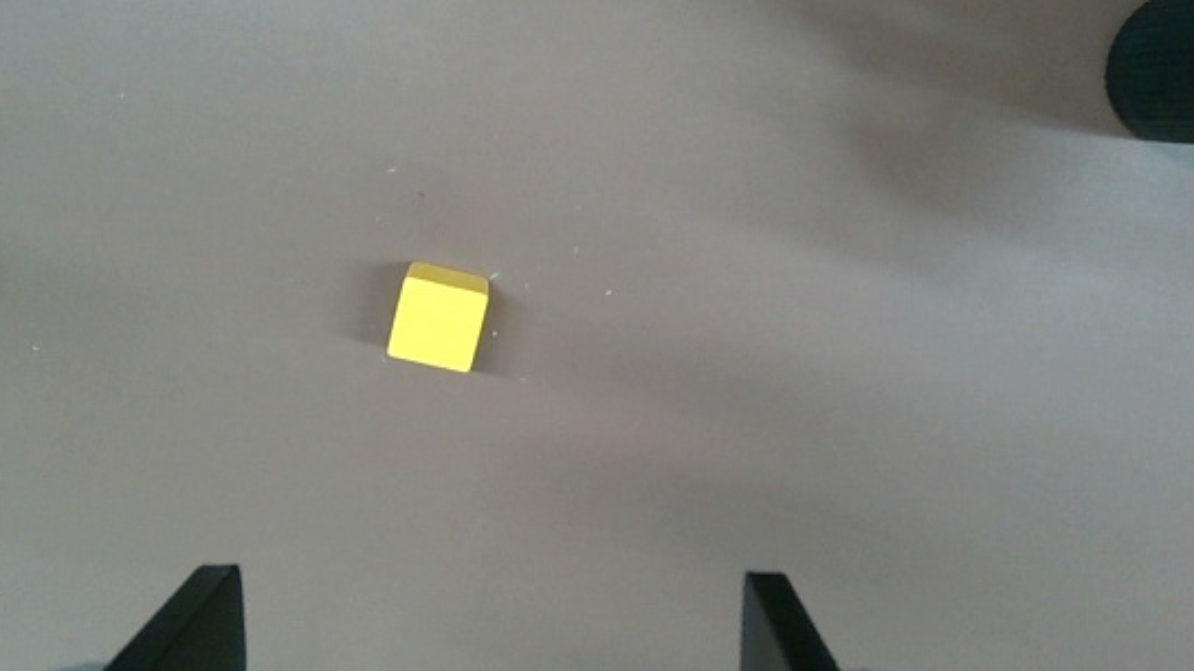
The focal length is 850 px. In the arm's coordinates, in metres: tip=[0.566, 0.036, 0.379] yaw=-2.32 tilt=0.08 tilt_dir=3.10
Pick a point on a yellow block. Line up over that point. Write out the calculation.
Yellow block: pixel (443, 306)
Where the gripper would land: (501, 270)
Error right in the picture ≈ -0.034 m
Error up in the picture ≈ -0.013 m
Picture right, in the arm's axes = (cos(yaw), sin(yaw)) = (cos(-2.32), sin(-2.32)) = (-0.681, -0.732)
Picture up, in the arm's axes = (-sin(yaw), cos(yaw)) = (0.732, -0.681)
Move = error right × picture right + error up × picture up = -0.034 × (-0.681, -0.732) + (-0.013) × (0.732, -0.681) = (0.014, 0.034) m
Target = tip + move = (0.566, 0.036) + (0.014, 0.034) = (0.580, 0.070) m
Length of the move = √(0.014² + 0.034²) = 0.037 m
Already lined up (within 0.02 m)? 0.037 ≥ 0.02, so no
